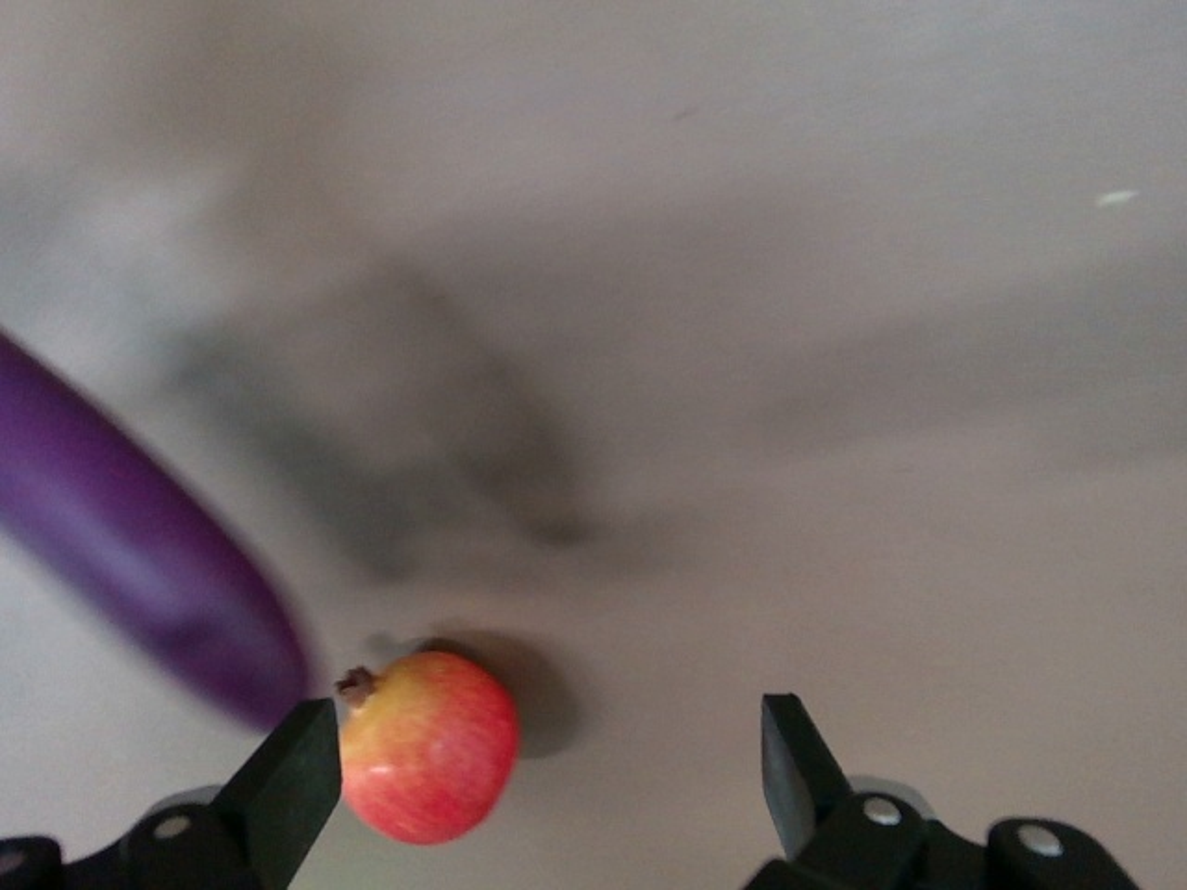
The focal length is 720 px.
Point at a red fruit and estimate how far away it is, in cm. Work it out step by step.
Location: (431, 733)
Endpoints: (426, 651), (432, 842)
Apparent size = sqrt((432 - 426)**2 + (842 - 651)**2) = 191 px
True size ~ 7.3 cm
Depth = focal length * true size / apparent size = 720 * 7.3 / 191 = 27.5 cm
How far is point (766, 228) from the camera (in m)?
0.221
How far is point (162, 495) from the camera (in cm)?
19.7
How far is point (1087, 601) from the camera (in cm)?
24.2
